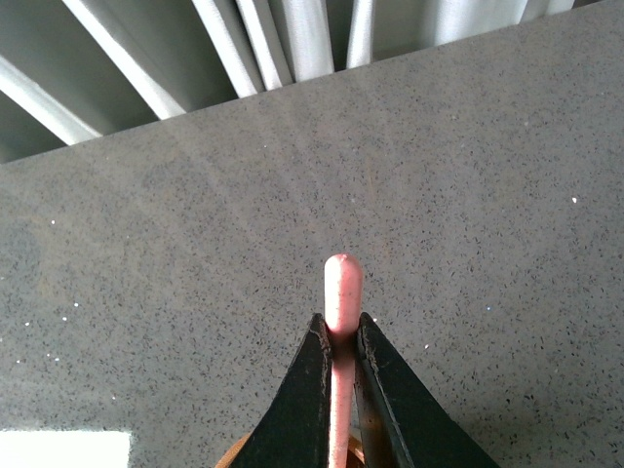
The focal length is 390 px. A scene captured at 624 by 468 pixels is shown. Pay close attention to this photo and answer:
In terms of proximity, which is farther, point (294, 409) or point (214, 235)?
point (214, 235)

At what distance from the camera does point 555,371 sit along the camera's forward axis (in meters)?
0.245

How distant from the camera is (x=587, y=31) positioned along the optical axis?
14.46 inches

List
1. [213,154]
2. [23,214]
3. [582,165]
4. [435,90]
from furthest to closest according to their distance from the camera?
1. [23,214]
2. [213,154]
3. [435,90]
4. [582,165]

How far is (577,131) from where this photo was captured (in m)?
0.321

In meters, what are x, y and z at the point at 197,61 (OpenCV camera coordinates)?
(-0.127, -0.195, 0.427)

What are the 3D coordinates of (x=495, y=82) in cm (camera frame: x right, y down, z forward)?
(17.4, -14.8, 36.5)

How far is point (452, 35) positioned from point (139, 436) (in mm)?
468

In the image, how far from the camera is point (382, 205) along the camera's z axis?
13.06 inches

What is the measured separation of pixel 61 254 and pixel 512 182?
42.9 cm

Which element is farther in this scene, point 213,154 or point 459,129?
point 213,154

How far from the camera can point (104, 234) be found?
1.282ft

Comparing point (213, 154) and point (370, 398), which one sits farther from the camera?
point (213, 154)

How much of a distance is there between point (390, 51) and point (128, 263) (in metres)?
0.351

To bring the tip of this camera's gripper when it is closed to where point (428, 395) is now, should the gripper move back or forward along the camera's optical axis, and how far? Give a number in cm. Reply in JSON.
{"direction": "back", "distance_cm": 3.0}

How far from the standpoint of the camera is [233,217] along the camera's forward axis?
1.188ft

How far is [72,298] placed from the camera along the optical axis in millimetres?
362

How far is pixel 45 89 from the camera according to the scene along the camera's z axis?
397mm

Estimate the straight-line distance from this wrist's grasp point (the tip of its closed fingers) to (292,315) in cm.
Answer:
20.9

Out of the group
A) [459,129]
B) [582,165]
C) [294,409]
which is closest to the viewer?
[294,409]

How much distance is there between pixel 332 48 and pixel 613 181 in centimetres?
28.9

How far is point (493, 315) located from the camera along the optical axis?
0.269 metres

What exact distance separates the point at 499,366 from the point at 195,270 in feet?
0.824

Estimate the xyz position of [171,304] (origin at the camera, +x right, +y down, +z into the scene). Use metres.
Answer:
(-0.122, 0.058, 0.334)

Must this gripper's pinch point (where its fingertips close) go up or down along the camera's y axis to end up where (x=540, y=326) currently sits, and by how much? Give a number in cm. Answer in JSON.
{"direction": "down", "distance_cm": 3.7}

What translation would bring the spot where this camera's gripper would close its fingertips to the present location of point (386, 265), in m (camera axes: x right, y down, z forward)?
(0.051, -0.001, 0.205)

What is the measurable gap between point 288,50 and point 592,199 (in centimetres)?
31.1
